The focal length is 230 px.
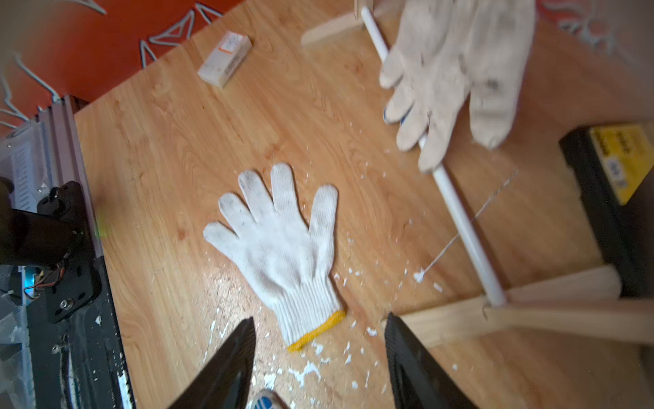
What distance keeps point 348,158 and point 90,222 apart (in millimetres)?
409

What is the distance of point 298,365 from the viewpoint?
0.812 feet

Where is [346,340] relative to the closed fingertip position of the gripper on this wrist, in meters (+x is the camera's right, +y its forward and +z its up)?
(0.028, 0.152, -0.091)

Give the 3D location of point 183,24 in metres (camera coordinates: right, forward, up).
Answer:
(-0.295, 0.493, 0.352)

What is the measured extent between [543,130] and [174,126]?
53.3cm

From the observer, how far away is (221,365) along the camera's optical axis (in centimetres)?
6.9

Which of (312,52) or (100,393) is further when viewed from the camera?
(312,52)

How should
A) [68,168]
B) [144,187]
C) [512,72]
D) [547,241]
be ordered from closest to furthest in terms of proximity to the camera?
[512,72], [547,241], [144,187], [68,168]

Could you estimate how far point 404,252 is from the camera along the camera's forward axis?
0.867ft

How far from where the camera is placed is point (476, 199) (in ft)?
0.880

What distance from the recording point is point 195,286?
11.58 inches

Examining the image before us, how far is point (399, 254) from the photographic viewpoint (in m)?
0.264

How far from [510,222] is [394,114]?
0.575ft

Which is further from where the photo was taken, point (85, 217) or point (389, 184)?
point (85, 217)

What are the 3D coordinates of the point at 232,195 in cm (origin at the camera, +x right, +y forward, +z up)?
(-12.3, 32.1, 0.6)

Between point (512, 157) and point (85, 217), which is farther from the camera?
point (85, 217)

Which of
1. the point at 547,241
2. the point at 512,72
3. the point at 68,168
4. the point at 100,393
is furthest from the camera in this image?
the point at 68,168

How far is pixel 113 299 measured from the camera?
308 mm

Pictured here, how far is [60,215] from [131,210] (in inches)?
4.56

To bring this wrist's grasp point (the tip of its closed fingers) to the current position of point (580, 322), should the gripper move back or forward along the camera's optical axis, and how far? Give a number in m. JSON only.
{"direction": "forward", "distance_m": 0.032}

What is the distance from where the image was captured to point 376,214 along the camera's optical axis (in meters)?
0.283

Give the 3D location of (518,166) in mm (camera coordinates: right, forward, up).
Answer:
(237, 271, 36)

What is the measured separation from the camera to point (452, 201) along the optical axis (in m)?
0.252

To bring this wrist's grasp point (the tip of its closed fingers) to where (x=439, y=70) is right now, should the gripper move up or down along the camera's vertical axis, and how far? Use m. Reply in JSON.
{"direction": "up", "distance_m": 0.154}

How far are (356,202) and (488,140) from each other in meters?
0.146

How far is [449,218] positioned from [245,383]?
0.258m

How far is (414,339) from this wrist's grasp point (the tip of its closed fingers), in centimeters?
3.6
